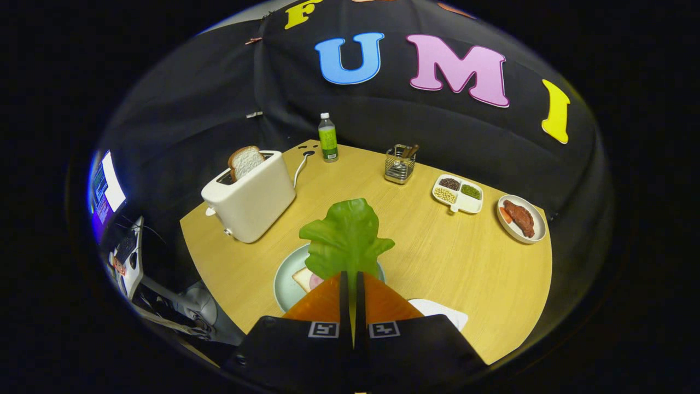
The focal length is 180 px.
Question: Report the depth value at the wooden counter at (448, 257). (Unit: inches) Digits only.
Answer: 12.6

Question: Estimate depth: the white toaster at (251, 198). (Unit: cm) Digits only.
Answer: 33.5

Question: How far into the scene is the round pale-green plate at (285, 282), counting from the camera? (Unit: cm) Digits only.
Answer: 27.7

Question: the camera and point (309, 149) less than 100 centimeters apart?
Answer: yes

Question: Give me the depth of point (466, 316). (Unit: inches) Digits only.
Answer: 8.1

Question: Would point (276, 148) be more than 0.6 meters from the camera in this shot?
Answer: yes

